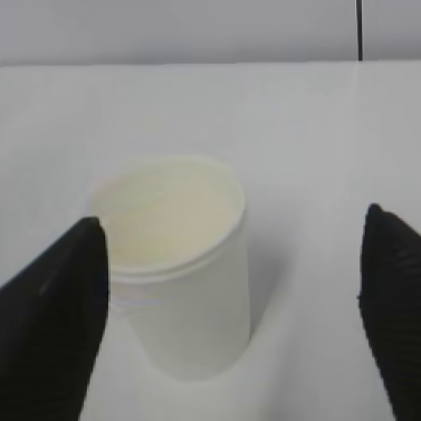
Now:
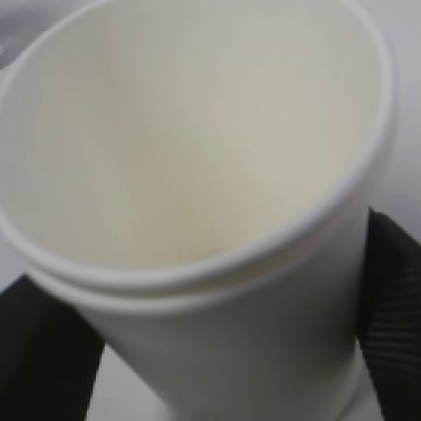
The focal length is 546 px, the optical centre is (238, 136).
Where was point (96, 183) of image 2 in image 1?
hidden
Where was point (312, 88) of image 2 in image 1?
[159, 203]
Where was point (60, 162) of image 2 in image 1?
hidden
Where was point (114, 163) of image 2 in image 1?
hidden
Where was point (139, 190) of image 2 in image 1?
hidden
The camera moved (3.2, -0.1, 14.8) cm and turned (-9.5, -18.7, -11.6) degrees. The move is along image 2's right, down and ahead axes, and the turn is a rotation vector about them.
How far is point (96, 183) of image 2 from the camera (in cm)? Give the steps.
Same point in image 1: hidden, so can't triangulate
Depth: about 11.9 cm
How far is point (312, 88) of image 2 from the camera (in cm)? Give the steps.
Same point in image 1: (159, 203)
Lens distortion: small
Corrected for the turn = (159, 203) rotated by (9.5, 18.7, 11.6) degrees = (335, 113)
Shift in y = 113 - 88 = 25 px
Pixels from centre = 113 - 136 = -23 px
Depth = (focal length * move down - pixels from centre * move ahead) / shift = (546 * (-0.1) - (-23) * 14.8) / 25 = (-54.6 - (-340.4)) / 25 = 285.8 / 25 = 11.4 cm
